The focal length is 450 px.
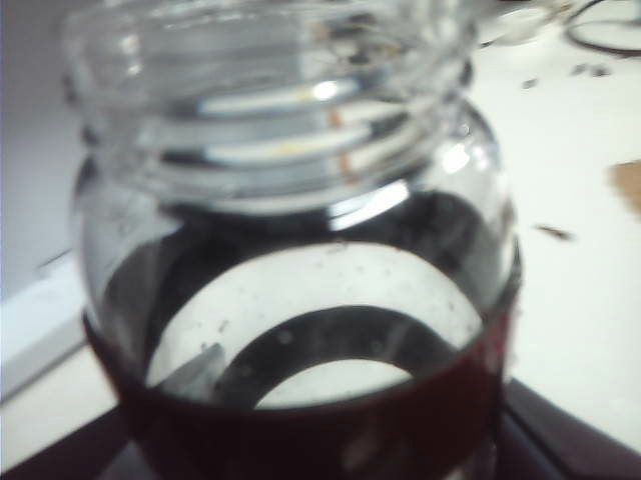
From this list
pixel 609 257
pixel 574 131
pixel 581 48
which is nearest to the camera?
pixel 609 257

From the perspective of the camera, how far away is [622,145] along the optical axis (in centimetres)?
25.4

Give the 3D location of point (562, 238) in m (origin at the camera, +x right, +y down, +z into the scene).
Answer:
(0.106, -0.001, 0.208)

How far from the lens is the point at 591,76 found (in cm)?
32.5

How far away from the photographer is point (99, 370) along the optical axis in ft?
0.667

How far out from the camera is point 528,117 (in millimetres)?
299

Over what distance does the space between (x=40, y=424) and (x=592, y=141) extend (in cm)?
31.3

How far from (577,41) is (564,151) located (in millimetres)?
179

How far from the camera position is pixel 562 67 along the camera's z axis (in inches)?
13.66

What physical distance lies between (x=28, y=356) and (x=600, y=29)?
47.3 cm

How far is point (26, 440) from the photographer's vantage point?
0.187 meters

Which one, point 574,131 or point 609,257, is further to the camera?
point 574,131

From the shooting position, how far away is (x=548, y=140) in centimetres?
27.3

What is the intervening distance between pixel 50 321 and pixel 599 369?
239 mm

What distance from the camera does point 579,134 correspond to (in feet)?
0.890

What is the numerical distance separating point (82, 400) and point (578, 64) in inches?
15.19

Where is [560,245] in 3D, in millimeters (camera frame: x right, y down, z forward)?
(103, 2, 204)

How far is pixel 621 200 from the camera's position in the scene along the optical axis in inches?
8.63

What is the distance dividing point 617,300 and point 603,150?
0.116m

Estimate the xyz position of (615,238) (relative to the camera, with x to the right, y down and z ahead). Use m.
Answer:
(0.126, -0.001, 0.201)

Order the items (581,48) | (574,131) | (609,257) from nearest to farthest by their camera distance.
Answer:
(609,257)
(574,131)
(581,48)

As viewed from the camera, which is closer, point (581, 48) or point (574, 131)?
point (574, 131)
